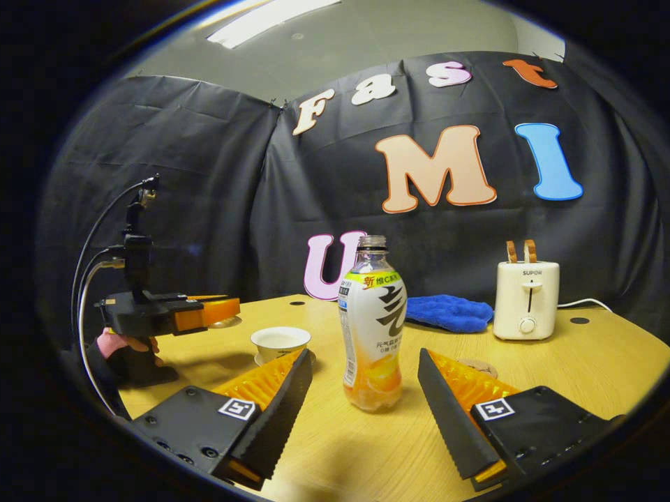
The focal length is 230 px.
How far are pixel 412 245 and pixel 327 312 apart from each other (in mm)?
345

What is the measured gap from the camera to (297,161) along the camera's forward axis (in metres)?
1.016

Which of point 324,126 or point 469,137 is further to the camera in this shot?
point 324,126

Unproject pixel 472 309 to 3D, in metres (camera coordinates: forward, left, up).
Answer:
(0.418, -0.304, -0.152)

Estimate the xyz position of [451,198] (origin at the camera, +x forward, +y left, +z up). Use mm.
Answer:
(570, -332, 178)

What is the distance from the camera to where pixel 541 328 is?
23.6 cm

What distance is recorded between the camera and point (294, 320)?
0.559m

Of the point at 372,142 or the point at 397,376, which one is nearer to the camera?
the point at 397,376

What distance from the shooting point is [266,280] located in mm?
1053

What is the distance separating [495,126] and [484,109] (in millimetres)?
95

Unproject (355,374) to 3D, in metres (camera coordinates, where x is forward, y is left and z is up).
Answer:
(0.178, -0.015, -0.129)

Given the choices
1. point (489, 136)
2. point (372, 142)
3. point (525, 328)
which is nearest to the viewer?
point (525, 328)

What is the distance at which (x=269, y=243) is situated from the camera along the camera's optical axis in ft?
3.436

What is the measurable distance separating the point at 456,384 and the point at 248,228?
1130mm

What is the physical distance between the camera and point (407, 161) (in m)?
0.654

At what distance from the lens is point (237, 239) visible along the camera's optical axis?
3.186 ft

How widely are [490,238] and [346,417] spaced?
1.915 ft

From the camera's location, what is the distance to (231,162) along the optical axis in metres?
0.977

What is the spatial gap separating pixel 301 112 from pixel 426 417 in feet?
5.100

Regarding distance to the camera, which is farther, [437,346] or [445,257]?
[445,257]

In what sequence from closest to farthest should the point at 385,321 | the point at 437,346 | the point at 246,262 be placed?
1. the point at 385,321
2. the point at 437,346
3. the point at 246,262

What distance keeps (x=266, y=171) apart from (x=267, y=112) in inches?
23.37

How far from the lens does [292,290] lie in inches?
37.26
